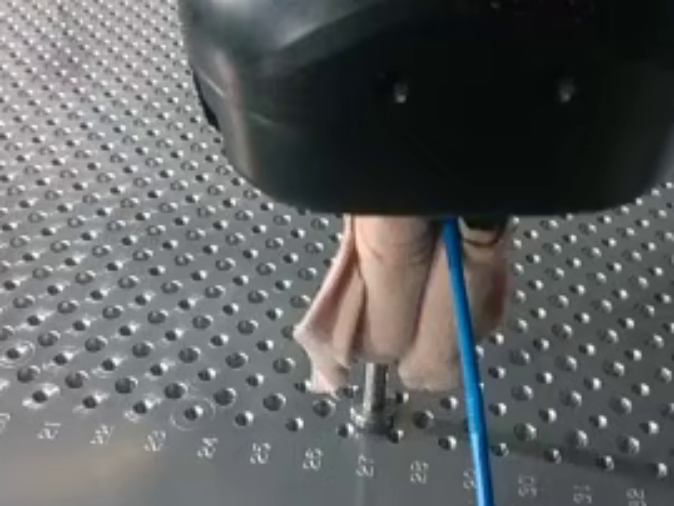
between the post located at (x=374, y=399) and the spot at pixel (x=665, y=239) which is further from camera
the spot at pixel (x=665, y=239)
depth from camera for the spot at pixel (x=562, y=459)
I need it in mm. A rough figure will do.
284 millimeters
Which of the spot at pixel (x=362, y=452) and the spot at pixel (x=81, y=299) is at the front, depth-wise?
the spot at pixel (x=362, y=452)
